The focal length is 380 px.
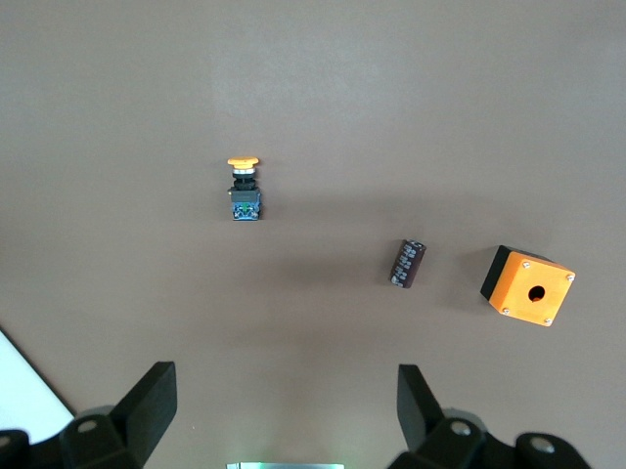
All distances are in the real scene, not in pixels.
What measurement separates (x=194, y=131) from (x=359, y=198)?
0.232m

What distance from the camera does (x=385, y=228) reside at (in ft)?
1.698

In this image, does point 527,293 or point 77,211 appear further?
point 77,211

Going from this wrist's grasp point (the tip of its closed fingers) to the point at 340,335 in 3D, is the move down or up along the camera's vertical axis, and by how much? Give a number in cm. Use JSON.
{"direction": "down", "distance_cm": 8.9}

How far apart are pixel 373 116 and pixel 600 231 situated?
351mm

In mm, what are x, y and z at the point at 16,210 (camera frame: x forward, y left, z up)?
(518, 414, 35)

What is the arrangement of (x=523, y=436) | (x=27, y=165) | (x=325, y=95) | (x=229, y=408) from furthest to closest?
(x=229, y=408) → (x=27, y=165) → (x=325, y=95) → (x=523, y=436)

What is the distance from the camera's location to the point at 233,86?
46.8 cm

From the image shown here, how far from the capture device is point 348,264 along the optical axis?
533 millimetres

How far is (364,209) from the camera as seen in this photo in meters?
0.510

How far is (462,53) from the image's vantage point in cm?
45.3

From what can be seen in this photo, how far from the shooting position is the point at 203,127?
0.483m

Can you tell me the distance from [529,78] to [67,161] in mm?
601

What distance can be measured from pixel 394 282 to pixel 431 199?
124 mm

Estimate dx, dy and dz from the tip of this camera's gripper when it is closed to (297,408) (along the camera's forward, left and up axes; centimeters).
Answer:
(44.2, 1.8, -21.9)

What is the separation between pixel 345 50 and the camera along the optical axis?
0.455m

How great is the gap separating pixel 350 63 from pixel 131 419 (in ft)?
1.464

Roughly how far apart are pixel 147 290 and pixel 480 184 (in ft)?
1.607

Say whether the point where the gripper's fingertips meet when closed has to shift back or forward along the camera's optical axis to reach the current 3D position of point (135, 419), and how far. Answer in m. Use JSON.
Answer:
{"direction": "back", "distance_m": 0.048}

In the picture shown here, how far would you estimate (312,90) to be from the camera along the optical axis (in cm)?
46.8

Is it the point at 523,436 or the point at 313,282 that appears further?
the point at 313,282

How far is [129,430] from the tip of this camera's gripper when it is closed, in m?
0.068

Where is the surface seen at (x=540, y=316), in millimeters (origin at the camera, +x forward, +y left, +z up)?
(486, -291, -104)

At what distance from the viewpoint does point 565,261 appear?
0.527 metres

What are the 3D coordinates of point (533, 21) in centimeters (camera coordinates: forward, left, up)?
(44.2, -25.7, 25.4)

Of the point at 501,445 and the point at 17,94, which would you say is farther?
the point at 17,94

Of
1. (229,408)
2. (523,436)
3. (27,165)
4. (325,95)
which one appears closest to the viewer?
(523,436)
